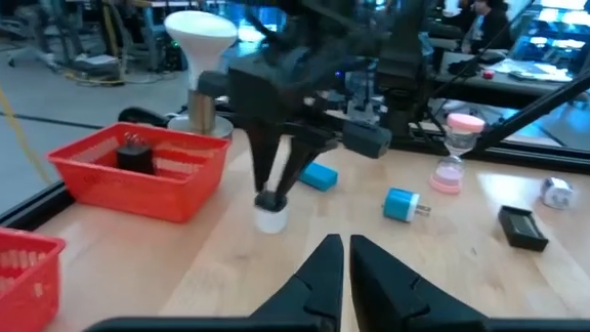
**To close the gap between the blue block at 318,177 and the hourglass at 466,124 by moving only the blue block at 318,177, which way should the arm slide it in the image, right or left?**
Right

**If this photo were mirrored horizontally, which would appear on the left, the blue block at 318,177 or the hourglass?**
The hourglass

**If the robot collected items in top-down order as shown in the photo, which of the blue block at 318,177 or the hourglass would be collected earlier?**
The hourglass

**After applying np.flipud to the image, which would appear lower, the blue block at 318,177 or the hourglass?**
The hourglass

